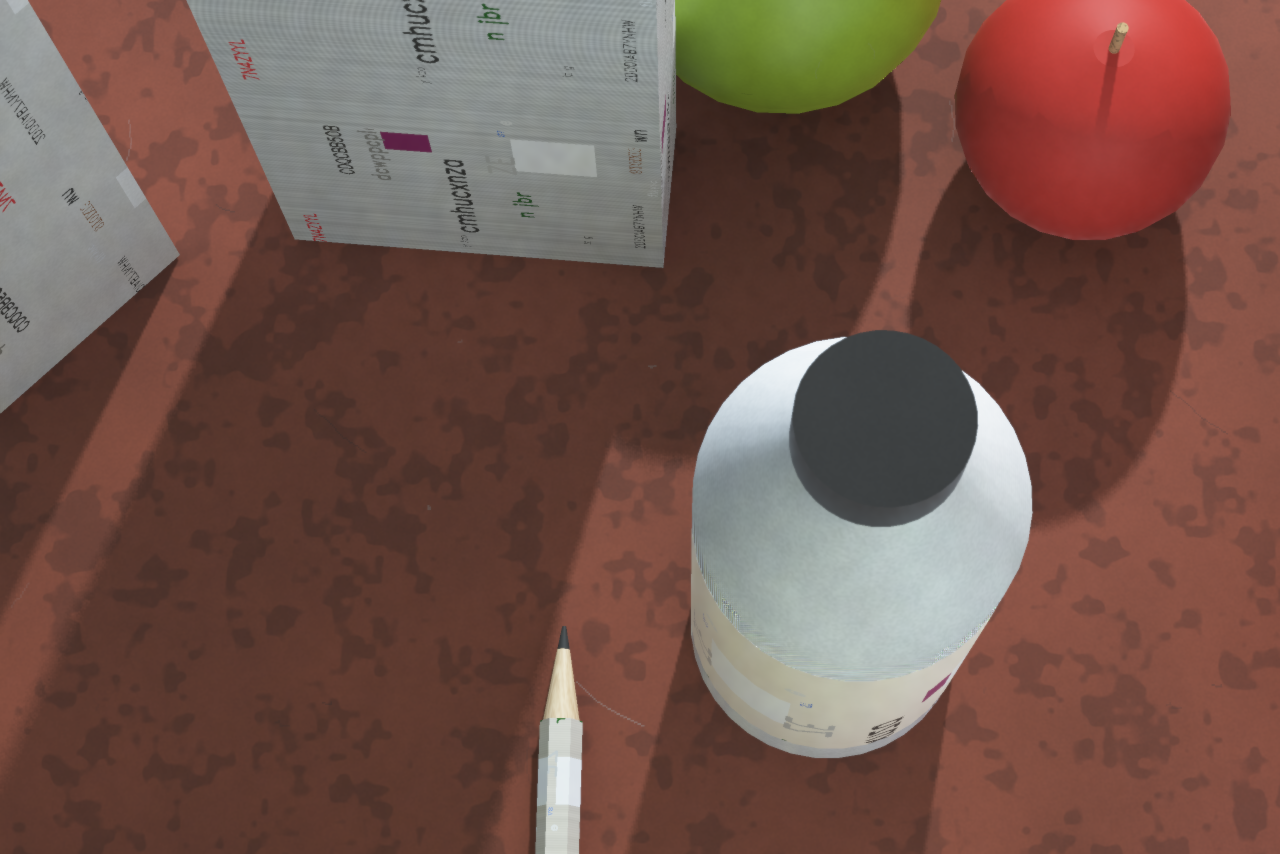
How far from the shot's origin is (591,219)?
0.521m

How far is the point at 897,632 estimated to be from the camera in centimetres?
39.8

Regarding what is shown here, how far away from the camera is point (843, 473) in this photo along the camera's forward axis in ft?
1.187

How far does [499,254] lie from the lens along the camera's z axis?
1.800ft

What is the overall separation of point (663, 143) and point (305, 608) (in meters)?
0.137

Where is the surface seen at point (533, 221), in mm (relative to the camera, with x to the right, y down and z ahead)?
(-25, -48, 526)

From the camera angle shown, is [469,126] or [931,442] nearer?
[931,442]

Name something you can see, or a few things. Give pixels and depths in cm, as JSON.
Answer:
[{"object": "bottle", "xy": [850, 539], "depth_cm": 38.1}]

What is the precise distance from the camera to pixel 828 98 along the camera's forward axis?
0.525 m

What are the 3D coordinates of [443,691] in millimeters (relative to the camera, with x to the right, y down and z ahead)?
(-45, 61, 520)

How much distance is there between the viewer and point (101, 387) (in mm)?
542

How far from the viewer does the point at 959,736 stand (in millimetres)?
514

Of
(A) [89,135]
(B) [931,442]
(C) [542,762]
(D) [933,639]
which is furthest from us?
(C) [542,762]

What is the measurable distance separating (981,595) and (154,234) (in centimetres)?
23.2

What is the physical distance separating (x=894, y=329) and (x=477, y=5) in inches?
6.33

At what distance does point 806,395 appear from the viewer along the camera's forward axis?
14.39 inches

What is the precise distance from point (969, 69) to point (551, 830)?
7.77 inches
